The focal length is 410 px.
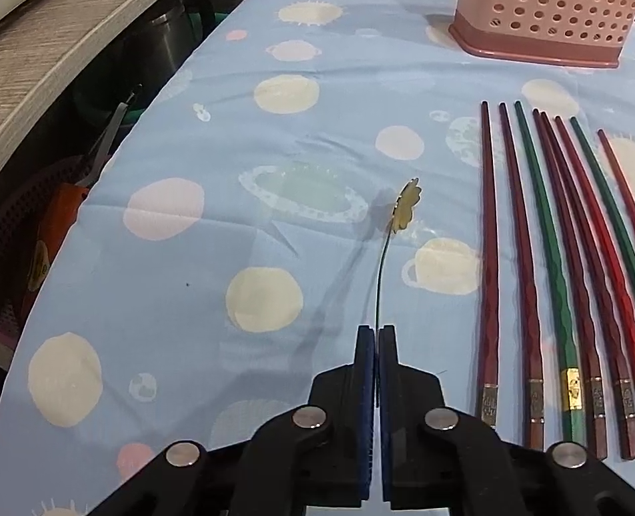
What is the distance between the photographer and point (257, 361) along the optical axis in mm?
171

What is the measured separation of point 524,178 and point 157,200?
0.216 metres

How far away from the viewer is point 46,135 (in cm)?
53.9

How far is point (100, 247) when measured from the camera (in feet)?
0.670

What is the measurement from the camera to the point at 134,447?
150mm

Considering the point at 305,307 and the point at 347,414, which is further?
the point at 305,307

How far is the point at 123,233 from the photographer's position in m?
0.209

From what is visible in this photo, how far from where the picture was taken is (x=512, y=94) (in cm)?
26.6

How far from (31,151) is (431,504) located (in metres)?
0.700

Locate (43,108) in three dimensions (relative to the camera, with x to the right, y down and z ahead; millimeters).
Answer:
(-169, -84, 195)

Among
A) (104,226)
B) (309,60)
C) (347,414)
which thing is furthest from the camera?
(309,60)

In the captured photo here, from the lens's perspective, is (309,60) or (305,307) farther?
(309,60)

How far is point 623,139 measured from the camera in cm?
24.0

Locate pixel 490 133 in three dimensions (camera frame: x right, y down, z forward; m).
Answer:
(0.112, -0.081, 0.242)

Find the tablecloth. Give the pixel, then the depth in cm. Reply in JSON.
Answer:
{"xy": [255, 171], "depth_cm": 22.9}

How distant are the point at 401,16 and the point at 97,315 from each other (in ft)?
1.166

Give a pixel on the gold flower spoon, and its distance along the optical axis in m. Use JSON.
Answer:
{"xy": [399, 224], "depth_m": 0.203}

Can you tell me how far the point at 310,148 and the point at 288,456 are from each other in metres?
0.197

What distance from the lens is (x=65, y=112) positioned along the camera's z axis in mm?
552
